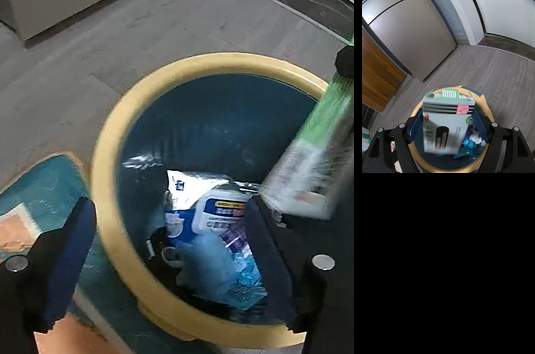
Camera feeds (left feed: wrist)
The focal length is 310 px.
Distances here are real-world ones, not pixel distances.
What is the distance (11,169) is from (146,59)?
0.37 metres

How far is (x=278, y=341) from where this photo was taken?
0.563 ft

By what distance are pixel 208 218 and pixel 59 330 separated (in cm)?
23.9

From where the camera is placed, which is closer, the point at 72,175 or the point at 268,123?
the point at 72,175

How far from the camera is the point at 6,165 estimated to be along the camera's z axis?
49.2 centimetres

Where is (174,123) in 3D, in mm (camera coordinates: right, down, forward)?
(-2, -54, 306)

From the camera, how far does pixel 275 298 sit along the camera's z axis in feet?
0.28

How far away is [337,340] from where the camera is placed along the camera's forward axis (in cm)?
5.3

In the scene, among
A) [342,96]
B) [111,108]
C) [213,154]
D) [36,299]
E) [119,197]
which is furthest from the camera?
[111,108]

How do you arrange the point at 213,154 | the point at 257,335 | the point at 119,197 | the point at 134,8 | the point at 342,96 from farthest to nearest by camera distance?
1. the point at 134,8
2. the point at 213,154
3. the point at 119,197
4. the point at 257,335
5. the point at 342,96

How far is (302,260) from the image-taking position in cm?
8.3

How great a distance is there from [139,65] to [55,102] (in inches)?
7.78

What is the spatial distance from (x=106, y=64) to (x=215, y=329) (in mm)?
585

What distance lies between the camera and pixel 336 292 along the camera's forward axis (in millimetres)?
67

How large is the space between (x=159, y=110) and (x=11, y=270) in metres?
0.22

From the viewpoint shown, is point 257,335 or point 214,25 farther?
point 214,25

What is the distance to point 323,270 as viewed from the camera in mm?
74

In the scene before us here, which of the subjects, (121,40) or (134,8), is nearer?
(121,40)

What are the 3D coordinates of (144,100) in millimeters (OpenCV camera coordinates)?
(-28, -64, 252)

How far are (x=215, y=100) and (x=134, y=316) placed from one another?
0.22 meters

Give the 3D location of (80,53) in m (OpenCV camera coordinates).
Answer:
(-0.219, -0.272, 0.624)

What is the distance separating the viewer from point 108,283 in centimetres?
20.6

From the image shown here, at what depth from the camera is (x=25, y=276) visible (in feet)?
0.24
